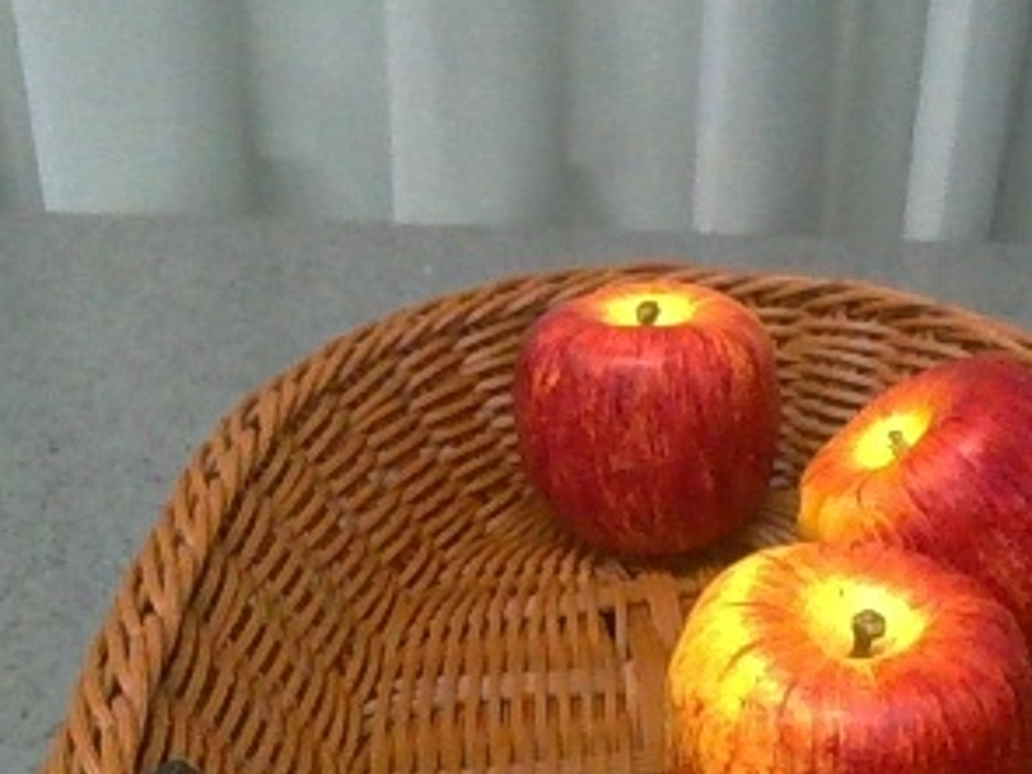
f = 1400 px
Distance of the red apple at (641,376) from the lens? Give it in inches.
Around 13.4 inches.
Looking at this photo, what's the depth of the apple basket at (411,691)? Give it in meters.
Roughly 0.335 meters from the viewpoint.
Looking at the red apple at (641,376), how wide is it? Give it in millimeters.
Something like 67 millimeters.
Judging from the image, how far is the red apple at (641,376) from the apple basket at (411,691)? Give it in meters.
Around 0.094 meters, point to point.
